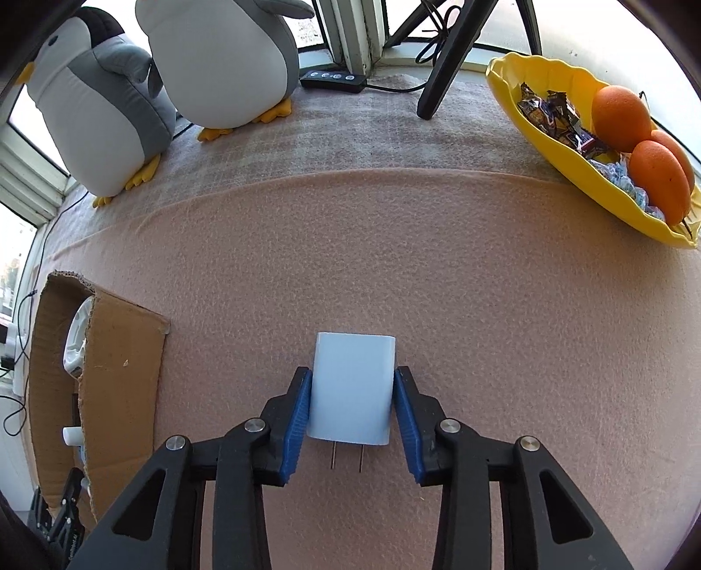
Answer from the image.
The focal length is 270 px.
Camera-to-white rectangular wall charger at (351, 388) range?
10.6 cm
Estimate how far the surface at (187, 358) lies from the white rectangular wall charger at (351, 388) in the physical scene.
11.0 cm
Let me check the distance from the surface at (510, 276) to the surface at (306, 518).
17.2 cm
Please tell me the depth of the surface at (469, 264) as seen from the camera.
13.5 cm
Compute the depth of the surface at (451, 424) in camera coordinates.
7.7 cm
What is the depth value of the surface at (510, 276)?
13.0 cm
